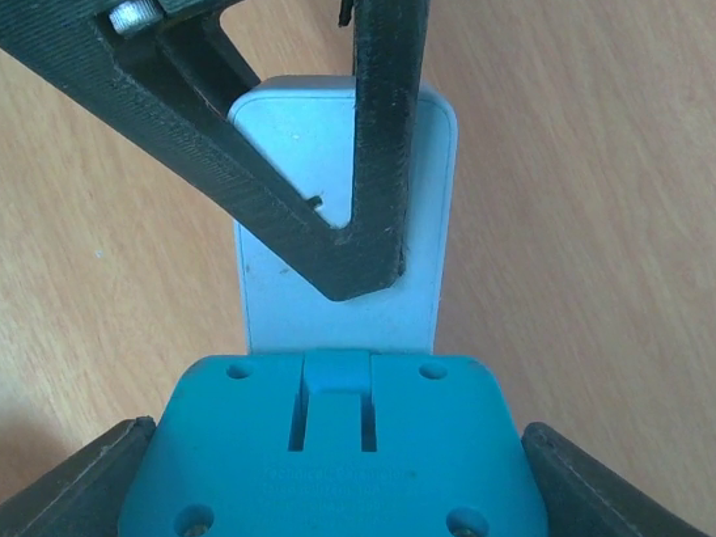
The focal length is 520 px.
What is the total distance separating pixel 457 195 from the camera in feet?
0.975

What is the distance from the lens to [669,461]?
0.318 metres

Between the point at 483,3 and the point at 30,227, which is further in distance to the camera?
the point at 483,3

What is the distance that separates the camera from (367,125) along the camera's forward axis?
0.085m

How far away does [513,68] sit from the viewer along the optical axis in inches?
12.62

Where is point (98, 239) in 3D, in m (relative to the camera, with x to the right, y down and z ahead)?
(-0.123, -0.014, 0.236)

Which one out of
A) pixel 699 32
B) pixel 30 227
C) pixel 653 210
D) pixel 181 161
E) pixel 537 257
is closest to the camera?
pixel 181 161

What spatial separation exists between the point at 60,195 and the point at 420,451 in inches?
8.64

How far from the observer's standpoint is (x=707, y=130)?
0.363 m

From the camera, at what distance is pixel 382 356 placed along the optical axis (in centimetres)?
11.2

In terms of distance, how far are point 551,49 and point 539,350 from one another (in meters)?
0.190

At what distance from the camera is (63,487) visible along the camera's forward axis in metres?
0.067

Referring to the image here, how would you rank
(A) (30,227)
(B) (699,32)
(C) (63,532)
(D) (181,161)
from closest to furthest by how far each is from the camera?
(C) (63,532), (D) (181,161), (A) (30,227), (B) (699,32)

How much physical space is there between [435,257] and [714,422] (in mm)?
321

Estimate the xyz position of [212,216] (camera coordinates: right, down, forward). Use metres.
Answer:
(-0.073, -0.026, 0.254)

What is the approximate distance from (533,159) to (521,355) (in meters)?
0.118

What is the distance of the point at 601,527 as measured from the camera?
67 millimetres

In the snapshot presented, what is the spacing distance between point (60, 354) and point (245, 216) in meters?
0.181

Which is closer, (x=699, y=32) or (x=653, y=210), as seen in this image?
(x=653, y=210)

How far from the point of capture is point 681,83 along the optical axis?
36.2 cm

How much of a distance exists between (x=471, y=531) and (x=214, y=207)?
0.688 feet

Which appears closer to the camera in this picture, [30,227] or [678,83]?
[30,227]

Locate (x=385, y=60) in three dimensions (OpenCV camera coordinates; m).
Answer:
(0.004, -0.031, 0.077)
